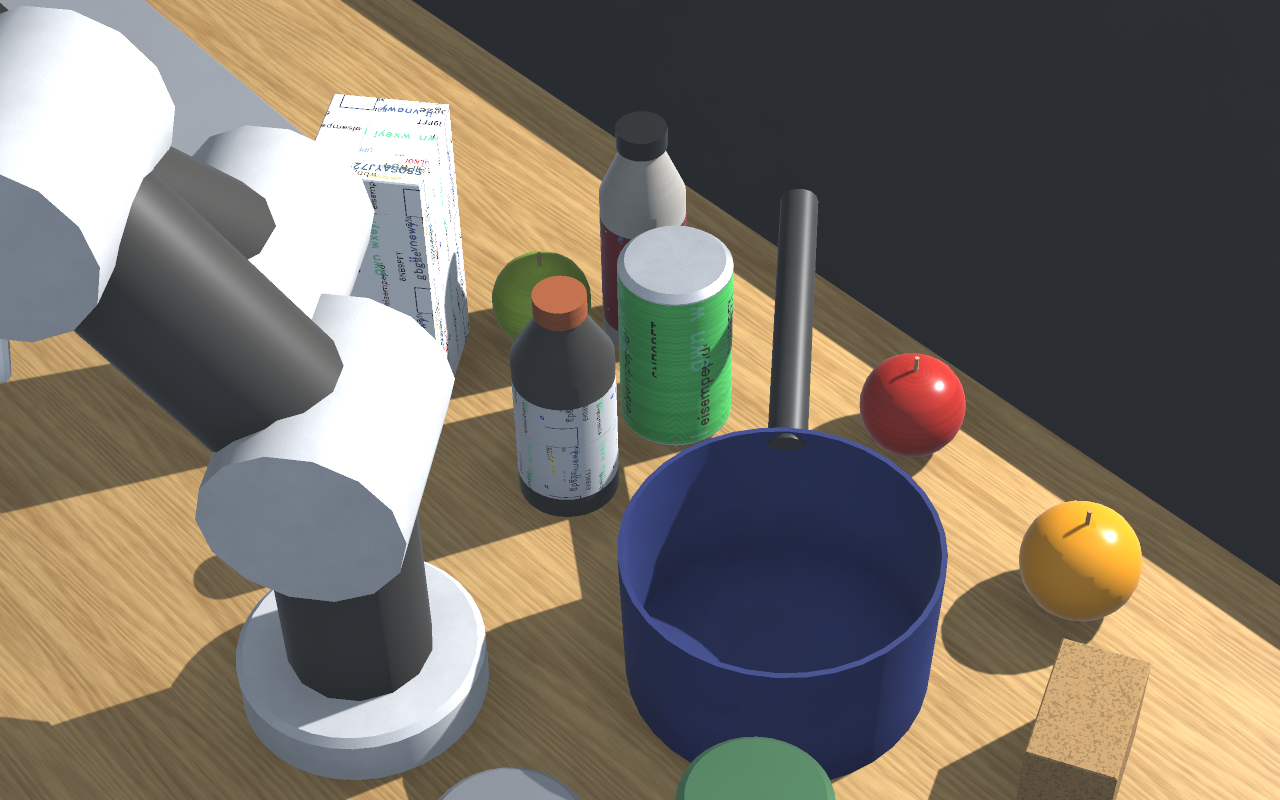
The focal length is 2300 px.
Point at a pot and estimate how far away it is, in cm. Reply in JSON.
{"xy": [782, 570], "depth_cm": 129.1}
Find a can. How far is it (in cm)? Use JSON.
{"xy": [675, 334], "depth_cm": 129.5}
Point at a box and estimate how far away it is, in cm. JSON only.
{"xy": [1084, 725], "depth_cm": 114.1}
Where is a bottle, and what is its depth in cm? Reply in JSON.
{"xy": [565, 403], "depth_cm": 126.1}
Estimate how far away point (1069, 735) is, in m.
1.137
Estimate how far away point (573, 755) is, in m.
1.210
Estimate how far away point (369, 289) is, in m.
1.324
